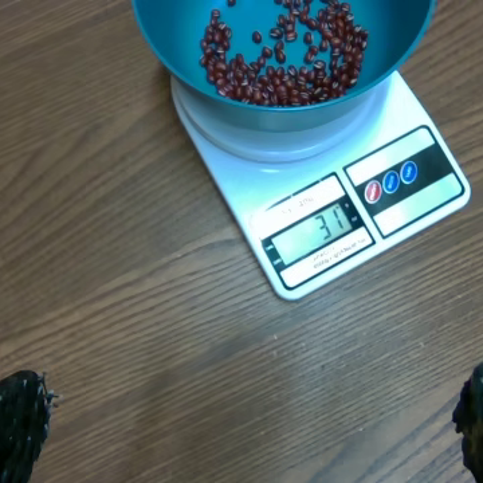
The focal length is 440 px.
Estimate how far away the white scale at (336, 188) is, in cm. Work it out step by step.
True span ≈ 15.1 cm
Opposite edges: (224, 195), (410, 90)
Span in the image = √((410 − 224)² + (195 − 90)²) = 214 px
Depth = focal length × true span ÷ span in the image = 440 × 15.1 ÷ 214 = 31.0 cm
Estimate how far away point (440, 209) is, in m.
0.296
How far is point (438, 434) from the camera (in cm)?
28.0
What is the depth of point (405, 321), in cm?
29.5
